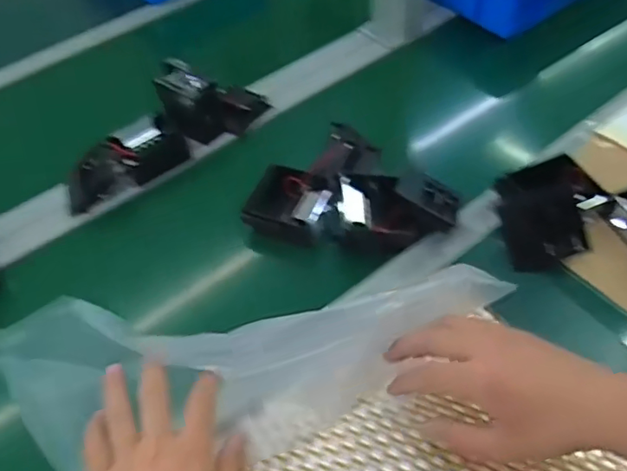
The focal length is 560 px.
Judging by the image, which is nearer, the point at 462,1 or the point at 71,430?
the point at 71,430

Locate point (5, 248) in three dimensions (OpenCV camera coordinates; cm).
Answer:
(-37.5, 1.6, 67.9)

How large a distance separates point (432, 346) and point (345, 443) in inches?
4.60

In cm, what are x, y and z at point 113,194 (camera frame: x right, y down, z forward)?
(-25.8, -5.3, 72.1)

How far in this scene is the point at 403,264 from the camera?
24.80 inches

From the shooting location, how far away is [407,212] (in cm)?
62.3

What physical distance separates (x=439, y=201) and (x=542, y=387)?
0.32 m

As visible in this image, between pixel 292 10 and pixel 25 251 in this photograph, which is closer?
pixel 25 251

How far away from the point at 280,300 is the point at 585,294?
1.244ft

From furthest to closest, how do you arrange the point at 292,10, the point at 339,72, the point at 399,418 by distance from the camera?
the point at 292,10 → the point at 339,72 → the point at 399,418

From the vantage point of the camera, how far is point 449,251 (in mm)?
628

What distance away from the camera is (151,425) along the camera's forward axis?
0.41 metres

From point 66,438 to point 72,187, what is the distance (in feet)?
1.29

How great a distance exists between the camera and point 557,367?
0.40 metres

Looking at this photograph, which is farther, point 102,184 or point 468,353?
point 102,184

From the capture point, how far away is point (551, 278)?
1.955 feet

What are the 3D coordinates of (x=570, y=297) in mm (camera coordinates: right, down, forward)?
(272, 66, 590)

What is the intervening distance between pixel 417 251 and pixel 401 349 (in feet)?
0.69

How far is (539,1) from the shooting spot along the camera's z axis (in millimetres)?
853

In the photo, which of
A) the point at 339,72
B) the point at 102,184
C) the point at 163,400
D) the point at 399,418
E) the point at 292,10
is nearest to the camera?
the point at 163,400

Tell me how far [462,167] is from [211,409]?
1.50 metres

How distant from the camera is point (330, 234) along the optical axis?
0.63 m

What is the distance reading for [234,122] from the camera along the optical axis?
0.78 meters
